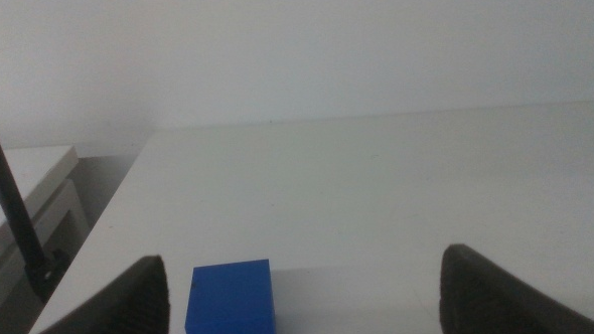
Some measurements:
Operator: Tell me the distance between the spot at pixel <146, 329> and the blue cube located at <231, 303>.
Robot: about 7.2in
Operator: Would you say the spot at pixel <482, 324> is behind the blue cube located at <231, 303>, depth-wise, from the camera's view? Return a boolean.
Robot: false
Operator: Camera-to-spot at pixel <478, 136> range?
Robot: about 22.8in
